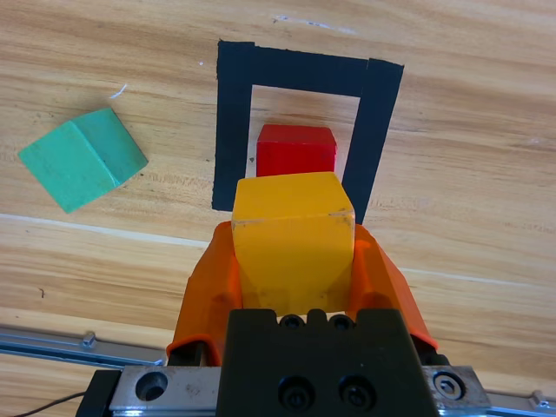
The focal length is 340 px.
Check whether the distance from the camera to point [408, 257] exceeds 20 inches. Answer yes or no.
Answer: No.
Okay, how far behind the yellow cube located at [294, 228] does point [2, 204] sit (inches)?
Answer: 5.1 inches.
Estimate the distance between the camera and point [217, 356]. [inches]
Answer: 3.5 inches.
Depth to point [438, 142], please. [inches]
Answer: 8.0 inches.
distance from the yellow cube located at [294, 228] to point [408, 257] (inches)?
Answer: 6.2 inches.
Can you tell how far point [94, 100] is from the camera (inches)?
Answer: 8.0 inches.
